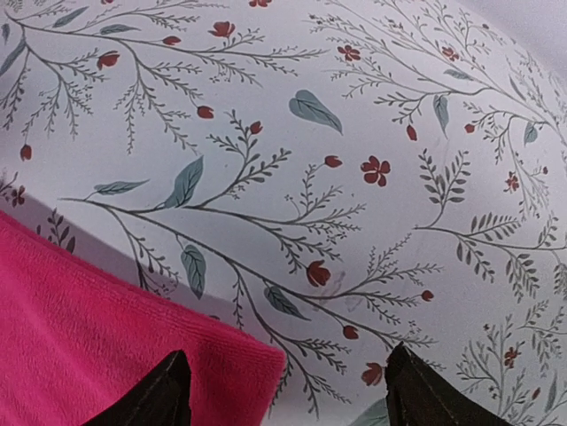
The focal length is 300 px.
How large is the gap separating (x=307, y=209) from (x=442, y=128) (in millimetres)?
103

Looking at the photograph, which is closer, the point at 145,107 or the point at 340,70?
the point at 145,107

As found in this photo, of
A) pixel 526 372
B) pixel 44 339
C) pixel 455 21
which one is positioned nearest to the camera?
pixel 44 339

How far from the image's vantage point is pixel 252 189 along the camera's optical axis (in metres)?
0.138

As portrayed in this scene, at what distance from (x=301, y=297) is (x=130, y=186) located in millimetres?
95

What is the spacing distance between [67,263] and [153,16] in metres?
0.162

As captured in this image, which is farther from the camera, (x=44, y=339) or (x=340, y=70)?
(x=340, y=70)

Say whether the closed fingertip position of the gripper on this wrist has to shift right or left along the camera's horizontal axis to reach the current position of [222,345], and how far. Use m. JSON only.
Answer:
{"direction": "left", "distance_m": 0.026}

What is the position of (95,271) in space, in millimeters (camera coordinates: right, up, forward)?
(-84, -27, 113)

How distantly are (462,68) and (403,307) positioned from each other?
0.180 m

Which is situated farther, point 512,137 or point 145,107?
point 512,137

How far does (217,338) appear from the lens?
0.365 feet

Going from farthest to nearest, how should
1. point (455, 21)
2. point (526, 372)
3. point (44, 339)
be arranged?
1. point (455, 21)
2. point (526, 372)
3. point (44, 339)

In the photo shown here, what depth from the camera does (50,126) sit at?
0.133 m

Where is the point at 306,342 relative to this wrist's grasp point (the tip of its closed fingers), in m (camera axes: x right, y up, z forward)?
(0.008, -0.005, 0.031)

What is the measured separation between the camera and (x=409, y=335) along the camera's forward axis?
130 millimetres

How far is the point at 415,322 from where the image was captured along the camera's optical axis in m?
0.132

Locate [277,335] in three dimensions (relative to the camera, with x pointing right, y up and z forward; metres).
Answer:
(-0.003, -0.054, 0.123)

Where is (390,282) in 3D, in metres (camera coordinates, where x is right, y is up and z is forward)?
(0.050, -0.034, 0.135)

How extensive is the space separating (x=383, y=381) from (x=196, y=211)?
118 millimetres

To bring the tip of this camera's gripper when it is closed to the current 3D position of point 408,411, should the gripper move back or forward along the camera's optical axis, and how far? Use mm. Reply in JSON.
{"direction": "back", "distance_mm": 17}

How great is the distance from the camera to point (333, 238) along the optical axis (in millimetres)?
137

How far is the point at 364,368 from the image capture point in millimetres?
123

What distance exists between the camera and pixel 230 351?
4.37 inches

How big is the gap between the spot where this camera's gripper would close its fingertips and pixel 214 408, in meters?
0.046

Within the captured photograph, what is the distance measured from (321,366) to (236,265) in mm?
59

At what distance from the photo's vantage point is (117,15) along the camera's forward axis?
158 mm
